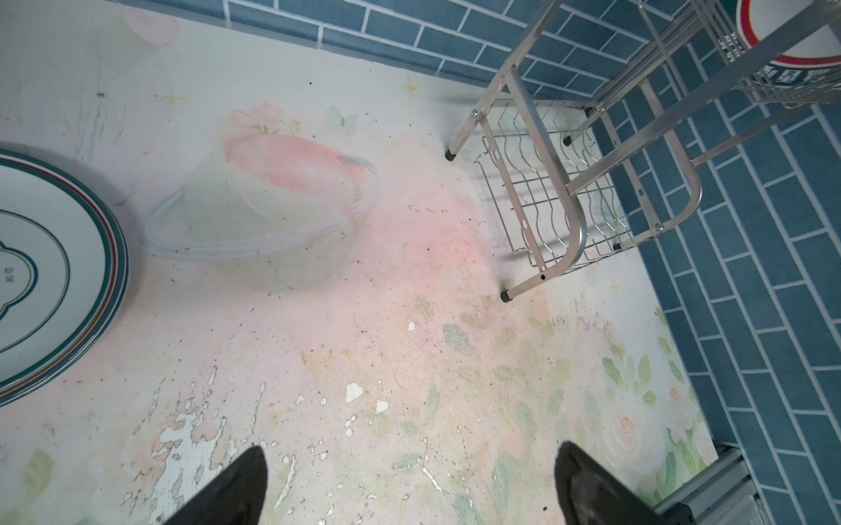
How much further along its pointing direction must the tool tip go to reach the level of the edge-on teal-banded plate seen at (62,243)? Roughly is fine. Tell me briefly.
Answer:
18 cm more.
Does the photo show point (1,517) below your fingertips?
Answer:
Yes.
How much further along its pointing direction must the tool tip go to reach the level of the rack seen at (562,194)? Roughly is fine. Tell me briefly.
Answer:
25 cm more.
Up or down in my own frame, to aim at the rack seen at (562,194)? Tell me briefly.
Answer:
Should be up.
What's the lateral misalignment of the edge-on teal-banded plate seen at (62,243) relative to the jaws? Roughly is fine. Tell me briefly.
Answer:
30 cm to the left, more or less.
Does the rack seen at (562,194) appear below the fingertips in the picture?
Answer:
No.
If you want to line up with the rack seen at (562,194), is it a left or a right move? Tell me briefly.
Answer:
From what I can see, right.
